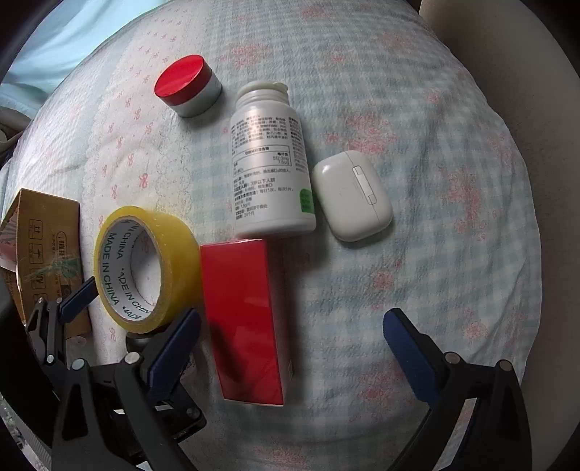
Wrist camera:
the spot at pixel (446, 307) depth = 13.4 cm
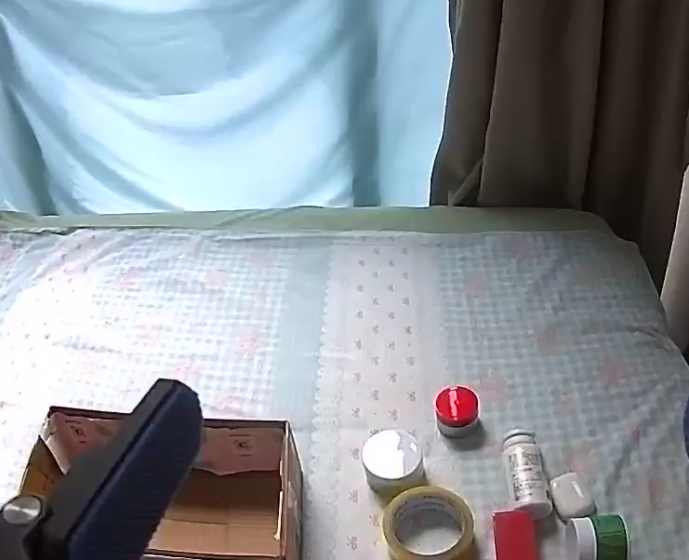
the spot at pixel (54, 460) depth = 62.1 cm
